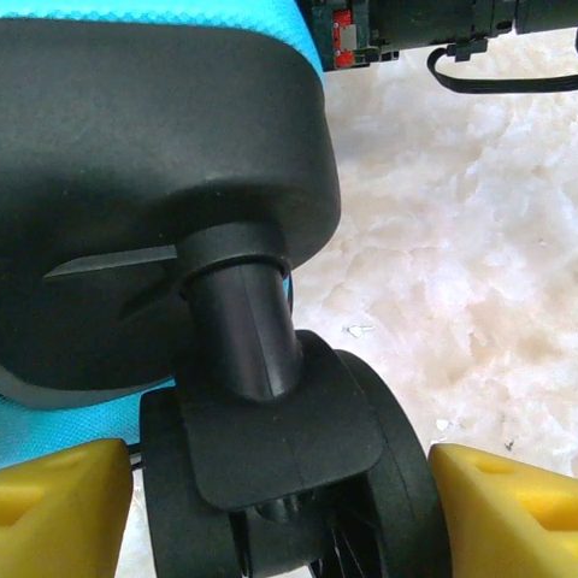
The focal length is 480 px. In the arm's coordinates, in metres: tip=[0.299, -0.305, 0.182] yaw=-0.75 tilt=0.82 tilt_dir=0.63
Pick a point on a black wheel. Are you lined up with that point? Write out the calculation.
Black wheel: at (283, 471)
Where the gripper would land if it went straight down: (279, 465)
Offset right in the picture ≈ -0.004 m
Offset up in the picture ≈ -0.001 m
Picture right, in the arm's axes = (cos(yaw), sin(yaw)) = (cos(-0.75), sin(-0.75)) = (0.732, -0.682)
Picture up, in the arm's axes = (-sin(yaw), cos(yaw)) = (0.682, 0.732)
Move = offset right × picture right + offset up × picture up = -0.004 × (0.732, -0.682) + (-0.001) × (0.682, 0.732) = (-0.004, 0.002) m
Target = tip + move = (0.299, -0.305) + (-0.004, 0.002) = (0.295, -0.303) m
Length of the move = √((-0.004)² + 0.002²) = 0.004 m
Lined up (within 0.02 m)? 0.004 < 0.02, so yes
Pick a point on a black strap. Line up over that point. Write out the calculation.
Black strap: at (524, 86)
Where the gripper would land if it went straight down: (279, 465)
Offset right in the picture ≈ 0.137 m
Offset up in the picture ≈ 0.178 m
Picture right, in the arm's axes = (cos(yaw), sin(yaw)) = (cos(-0.75), sin(-0.75)) = (0.732, -0.682)
Picture up, in the arm's axes = (-sin(yaw), cos(yaw)) = (0.682, 0.732)
Move = offset right × picture right + offset up × picture up = 0.137 × (0.732, -0.682) + 0.178 × (0.682, 0.732) = (0.222, 0.037) m
Target = tip + move = (0.299, -0.305) + (0.222, 0.037) = (0.521, -0.268) m
Length of the move = √(0.222² + 0.037²) = 0.225 m
Lined up before the move (within 0.02 m)? 0.225 ≥ 0.02, so no
